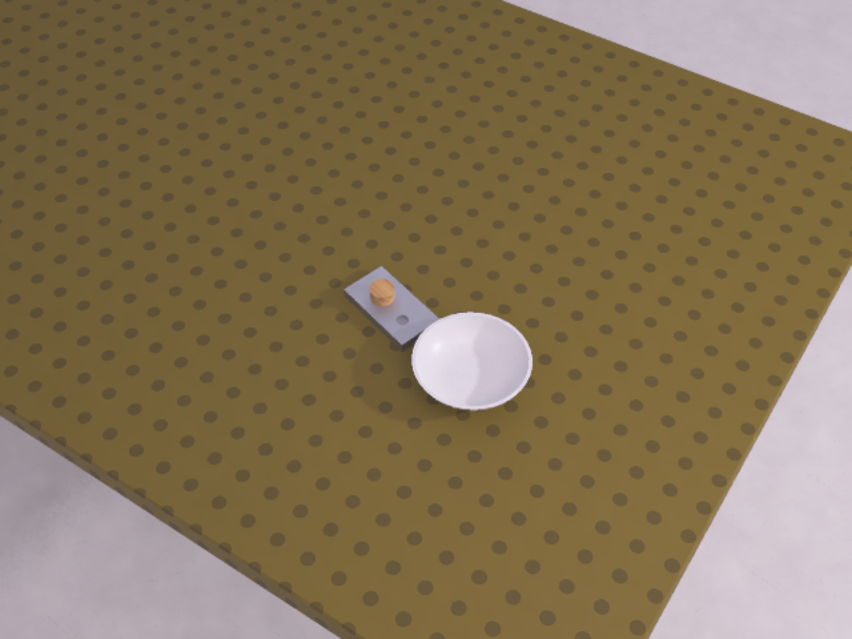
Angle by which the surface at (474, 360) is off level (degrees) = 0
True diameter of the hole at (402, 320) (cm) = 1.2
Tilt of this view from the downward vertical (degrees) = 39
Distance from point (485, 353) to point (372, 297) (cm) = 11.6
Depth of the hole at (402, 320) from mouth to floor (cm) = 0.5
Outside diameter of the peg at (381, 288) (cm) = 2.3
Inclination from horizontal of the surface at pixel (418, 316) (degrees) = 0
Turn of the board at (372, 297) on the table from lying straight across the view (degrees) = 50
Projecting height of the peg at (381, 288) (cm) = 1.2
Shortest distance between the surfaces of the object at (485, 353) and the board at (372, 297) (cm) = 1.4
